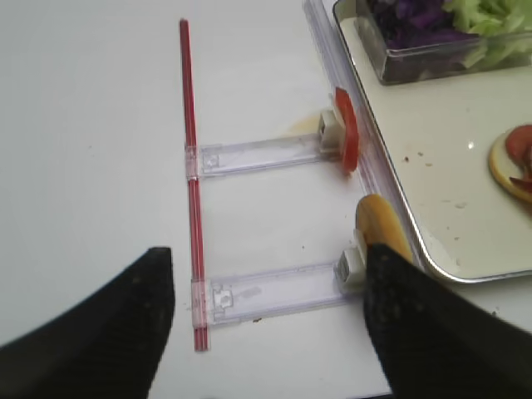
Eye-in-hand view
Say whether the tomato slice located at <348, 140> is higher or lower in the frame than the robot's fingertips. The tomato slice located at <348, 140> is higher in the frame.
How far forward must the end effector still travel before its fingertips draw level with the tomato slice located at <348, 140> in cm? Looks like 23.7cm.
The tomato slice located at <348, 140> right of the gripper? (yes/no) Yes.
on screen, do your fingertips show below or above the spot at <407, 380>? In the camera image, the fingertips are above the spot at <407, 380>.
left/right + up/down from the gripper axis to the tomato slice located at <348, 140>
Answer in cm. The gripper should go 7.2cm right and 2.6cm down.
